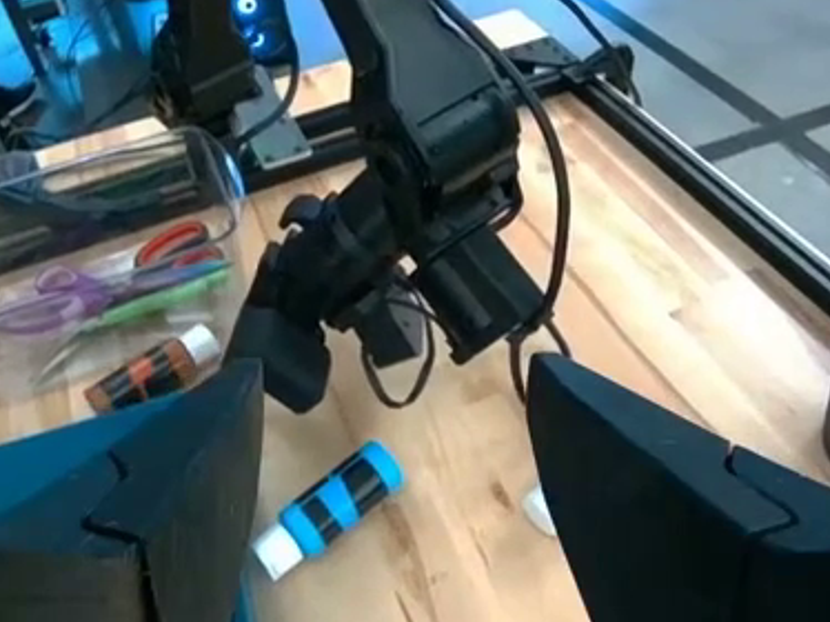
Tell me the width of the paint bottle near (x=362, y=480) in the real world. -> around 3.3 cm
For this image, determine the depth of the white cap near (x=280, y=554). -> around 42.0 cm
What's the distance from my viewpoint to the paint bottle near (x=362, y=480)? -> around 44.0 cm
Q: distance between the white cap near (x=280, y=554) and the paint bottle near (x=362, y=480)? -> around 6.4 cm
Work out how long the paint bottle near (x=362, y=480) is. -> around 9.8 cm
